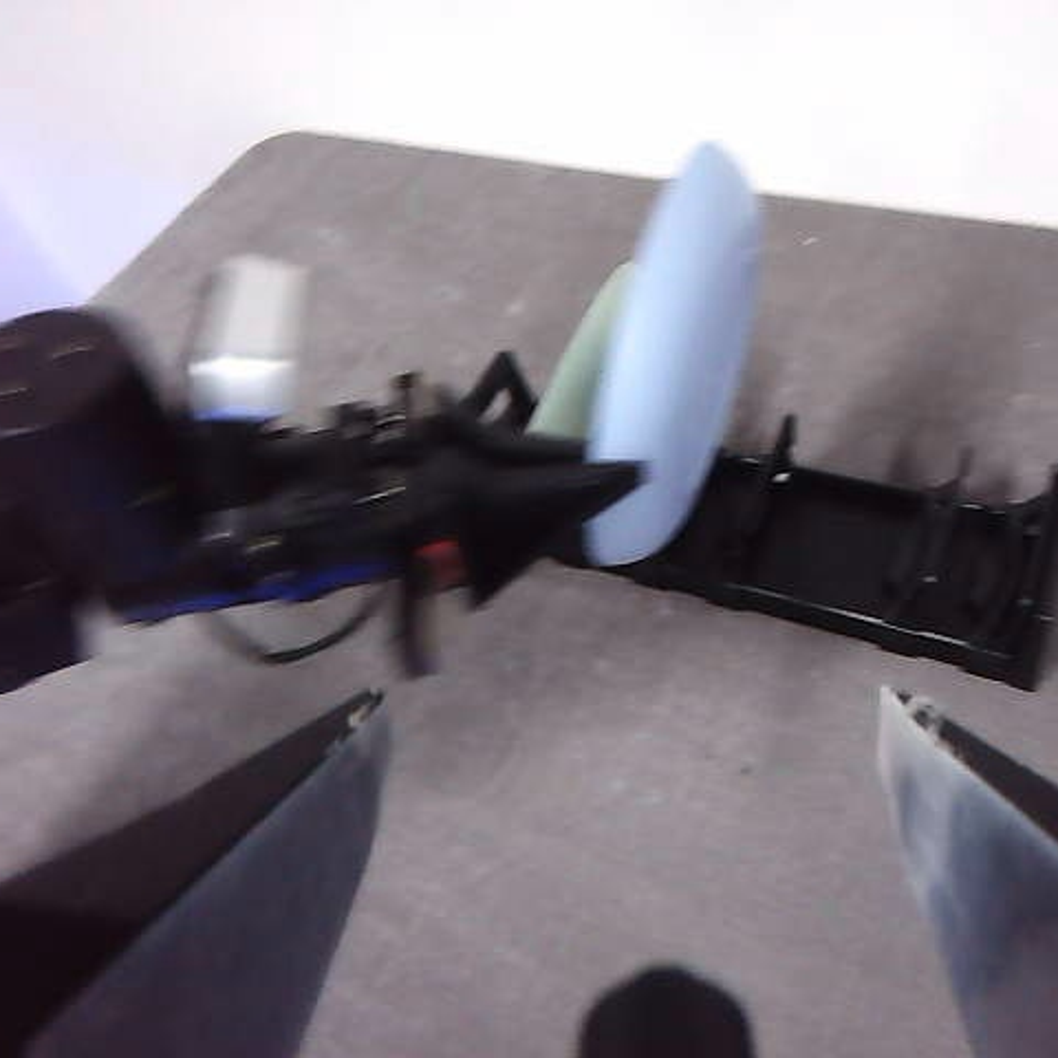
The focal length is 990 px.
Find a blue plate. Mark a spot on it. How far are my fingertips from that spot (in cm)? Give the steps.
Where the fingertips would meet: pixel (660, 764), depth ≈ 12.3 cm
Blue plate: pixel (677, 355), depth ≈ 42.5 cm
Forward = object depth - fingertip depth = 42.5 - 12.3 = 30.2 cm
Right of the fingertips ≈ 1.0 cm
Down from the fingertips ≈ -10.2 cm
Total distance = sqrt(forward^2 + right^2 + down^2) = sqrt(30.2^2 + 1.0^2 + (-10.2)^2) = 31.9 cm
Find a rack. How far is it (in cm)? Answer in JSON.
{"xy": [900, 554], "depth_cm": 63.6}
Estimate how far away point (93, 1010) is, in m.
0.07
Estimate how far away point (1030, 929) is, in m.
0.10
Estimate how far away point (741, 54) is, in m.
0.82
